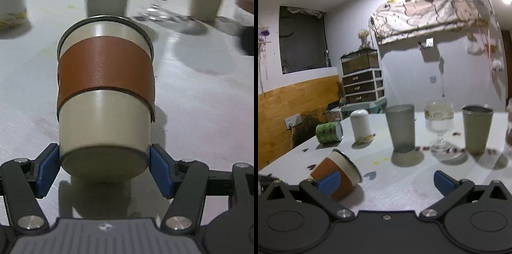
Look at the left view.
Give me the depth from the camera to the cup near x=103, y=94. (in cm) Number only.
12.8
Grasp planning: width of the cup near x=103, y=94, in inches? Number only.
2.2
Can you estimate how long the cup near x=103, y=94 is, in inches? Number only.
4.2
